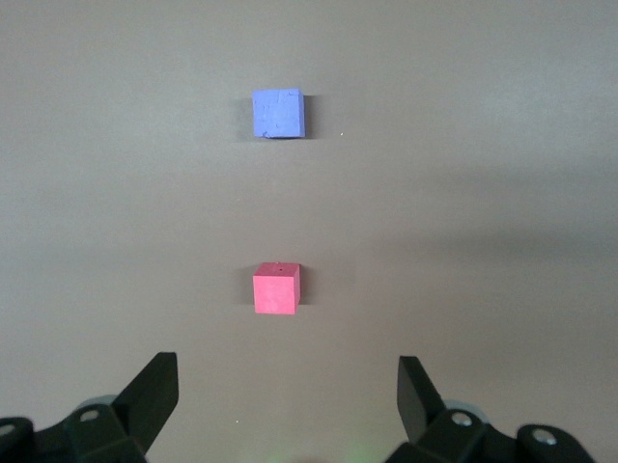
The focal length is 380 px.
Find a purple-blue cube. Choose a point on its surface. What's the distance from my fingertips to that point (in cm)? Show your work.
Where the fingertips would meet: at (288, 376), depth ≈ 16.4 cm
Purple-blue cube: at (277, 106), depth ≈ 47.8 cm
Ahead = object depth - fingertip depth = 47.8 - 16.4 = 31.4 cm
Right of the fingertips ≈ -3.4 cm
Down from the fingertips ≈ -22.8 cm
Total distance = √(ahead² + right² + down²) = √(31.4² + (-3.4)² + (-22.8)²) = 39.0 cm
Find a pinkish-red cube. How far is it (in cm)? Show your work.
Position in the image: (275, 279)
Opposite edges: (276, 262), (276, 313)
Apparent size = 313 - 262 = 51 px
True size ≈ 7.8 cm
Distance = focal length × true size / apparent size = 380 × 7.8 / 51 = 58.1 cm
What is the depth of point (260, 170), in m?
0.558
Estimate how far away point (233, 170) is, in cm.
56.2
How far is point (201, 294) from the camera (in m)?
0.616
